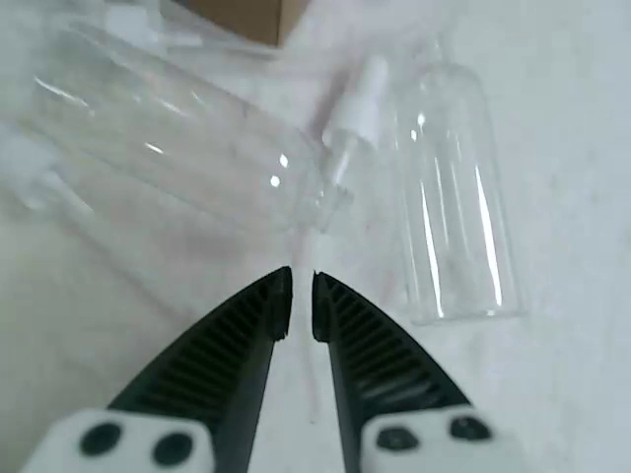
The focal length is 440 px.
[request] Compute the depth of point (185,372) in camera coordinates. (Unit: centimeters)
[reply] 9.4
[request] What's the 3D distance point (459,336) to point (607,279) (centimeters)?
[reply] 7.9
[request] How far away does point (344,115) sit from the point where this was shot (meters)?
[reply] 0.210
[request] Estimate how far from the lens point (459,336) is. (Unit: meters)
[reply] 0.196
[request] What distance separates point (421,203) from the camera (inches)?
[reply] 8.2
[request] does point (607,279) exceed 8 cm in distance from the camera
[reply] Yes.
